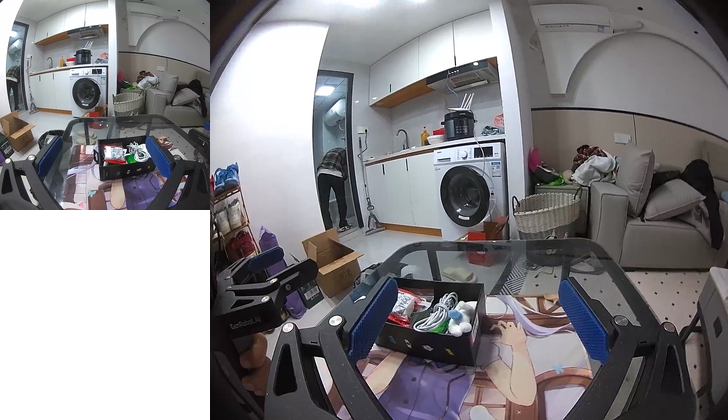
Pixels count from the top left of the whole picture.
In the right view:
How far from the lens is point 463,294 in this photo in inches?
12.75

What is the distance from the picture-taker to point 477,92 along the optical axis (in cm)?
181.5

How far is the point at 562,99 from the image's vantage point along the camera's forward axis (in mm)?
1491

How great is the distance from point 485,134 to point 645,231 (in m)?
1.374

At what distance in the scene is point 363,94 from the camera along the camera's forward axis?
6.183ft

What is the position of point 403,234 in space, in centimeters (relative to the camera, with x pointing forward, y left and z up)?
(208.9, 82.6, -11.8)

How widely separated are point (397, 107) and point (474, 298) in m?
2.845

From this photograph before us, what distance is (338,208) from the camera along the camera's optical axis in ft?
6.899

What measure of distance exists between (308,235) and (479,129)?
1.830 metres

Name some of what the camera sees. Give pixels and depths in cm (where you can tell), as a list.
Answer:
- small white plush toy (463, 317): 23.1 cm
- cable (434, 311)
- box (433, 342): 22.3 cm

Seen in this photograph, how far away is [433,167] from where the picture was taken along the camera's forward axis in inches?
67.50

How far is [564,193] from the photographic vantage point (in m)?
1.402

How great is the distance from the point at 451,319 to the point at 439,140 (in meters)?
1.706

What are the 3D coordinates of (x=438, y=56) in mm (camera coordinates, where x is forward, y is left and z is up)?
(1452, 411, 1697)

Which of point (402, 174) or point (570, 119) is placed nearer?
point (570, 119)

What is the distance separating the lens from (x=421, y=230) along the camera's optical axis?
2.033 metres

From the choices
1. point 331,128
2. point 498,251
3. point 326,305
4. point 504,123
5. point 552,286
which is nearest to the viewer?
point 552,286
